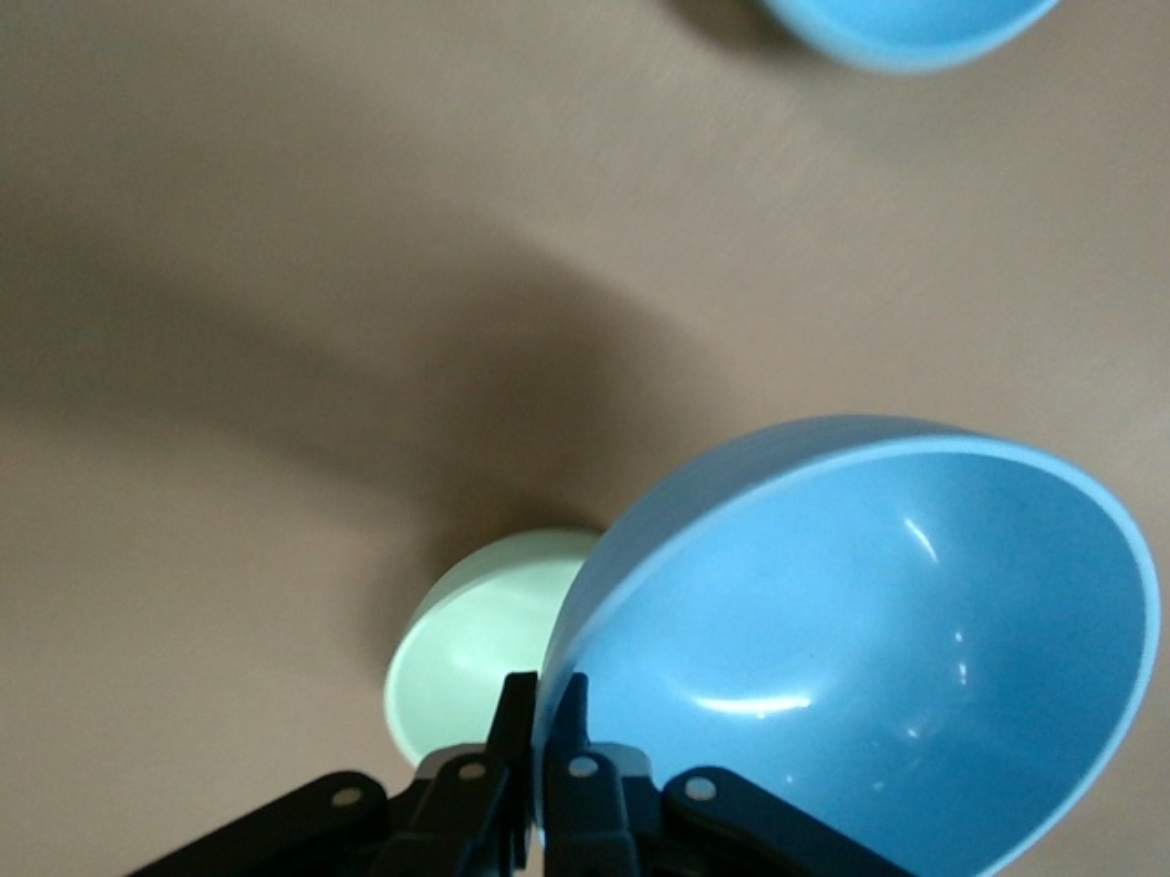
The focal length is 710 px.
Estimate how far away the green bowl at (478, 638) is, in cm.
29.5
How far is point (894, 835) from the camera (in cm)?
16.6
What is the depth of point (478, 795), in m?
0.110
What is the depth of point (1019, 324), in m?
0.325
